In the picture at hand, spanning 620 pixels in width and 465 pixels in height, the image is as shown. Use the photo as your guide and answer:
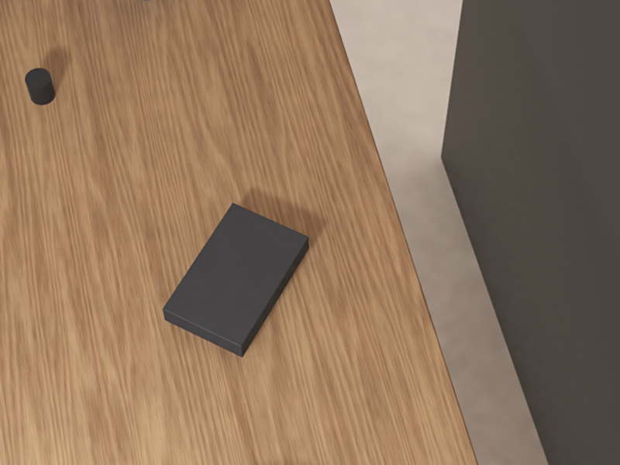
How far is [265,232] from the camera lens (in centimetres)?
132.6

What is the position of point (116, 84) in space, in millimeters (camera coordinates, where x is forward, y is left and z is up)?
(1458, 218, 167)

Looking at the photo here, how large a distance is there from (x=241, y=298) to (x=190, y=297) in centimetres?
5.1

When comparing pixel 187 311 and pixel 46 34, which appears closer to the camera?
pixel 187 311

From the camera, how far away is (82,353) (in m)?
1.28

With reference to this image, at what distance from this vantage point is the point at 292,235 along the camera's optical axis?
132.4 cm

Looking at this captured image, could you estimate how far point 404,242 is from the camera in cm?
134.8

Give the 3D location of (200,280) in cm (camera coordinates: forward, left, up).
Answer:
(129.7, 11.0, -4.9)

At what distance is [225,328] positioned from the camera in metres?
1.27

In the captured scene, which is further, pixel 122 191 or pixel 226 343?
pixel 122 191

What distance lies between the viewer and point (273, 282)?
1296 mm

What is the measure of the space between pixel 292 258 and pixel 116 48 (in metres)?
0.36

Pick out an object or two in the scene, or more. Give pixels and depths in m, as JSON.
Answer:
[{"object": "box", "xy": [236, 279], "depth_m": 1.298}]

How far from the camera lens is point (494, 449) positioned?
7.151ft

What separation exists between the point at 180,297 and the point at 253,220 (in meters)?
0.11

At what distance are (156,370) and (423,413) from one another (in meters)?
0.27

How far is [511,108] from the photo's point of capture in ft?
6.42

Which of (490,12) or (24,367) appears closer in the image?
(24,367)
